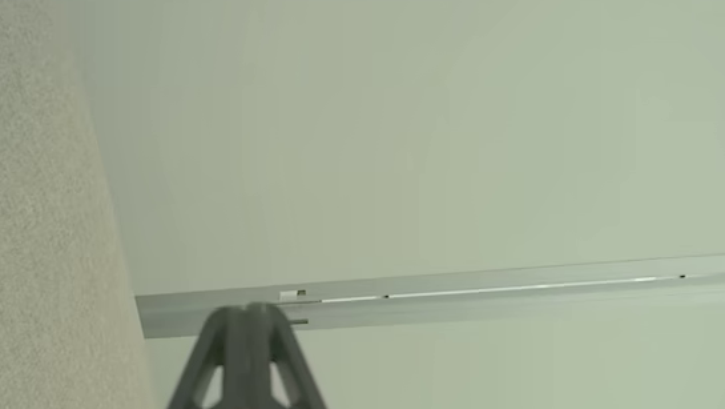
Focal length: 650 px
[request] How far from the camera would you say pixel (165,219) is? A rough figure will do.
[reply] 0.83 m
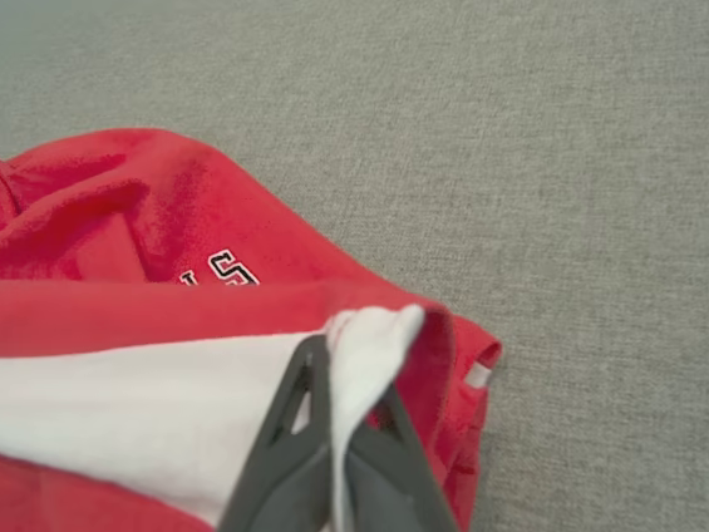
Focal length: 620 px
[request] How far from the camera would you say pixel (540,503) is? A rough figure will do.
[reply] 0.14 m
